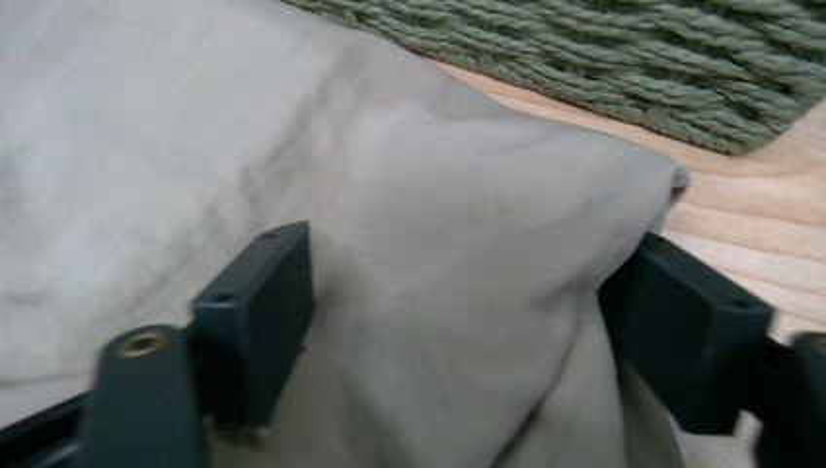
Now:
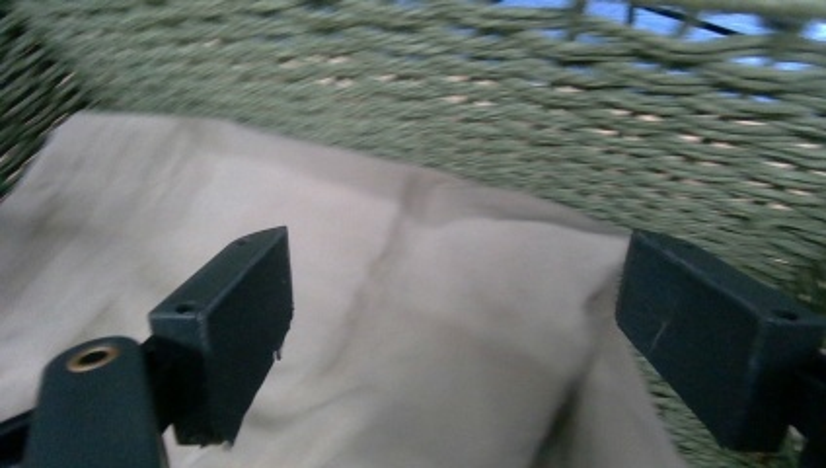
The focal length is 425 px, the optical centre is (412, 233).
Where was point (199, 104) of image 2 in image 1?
out of view
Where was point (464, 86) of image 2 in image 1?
out of view
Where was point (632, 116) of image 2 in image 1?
out of view
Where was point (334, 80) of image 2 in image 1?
out of view
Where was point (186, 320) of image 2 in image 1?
on the gripper
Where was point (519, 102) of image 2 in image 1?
out of view
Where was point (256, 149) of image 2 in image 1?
out of view
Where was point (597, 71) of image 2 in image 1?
out of view
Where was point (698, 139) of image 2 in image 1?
out of view
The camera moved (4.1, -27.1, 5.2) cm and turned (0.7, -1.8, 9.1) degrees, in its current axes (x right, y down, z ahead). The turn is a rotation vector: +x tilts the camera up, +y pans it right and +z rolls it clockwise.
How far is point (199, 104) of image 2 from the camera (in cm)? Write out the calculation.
In image 1: out of view, so can't triangulate
Depth by eye ≈ 21.9 cm
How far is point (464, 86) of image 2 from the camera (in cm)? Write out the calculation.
In image 1: out of view, so can't triangulate
Depth by eye ≈ 14.4 cm
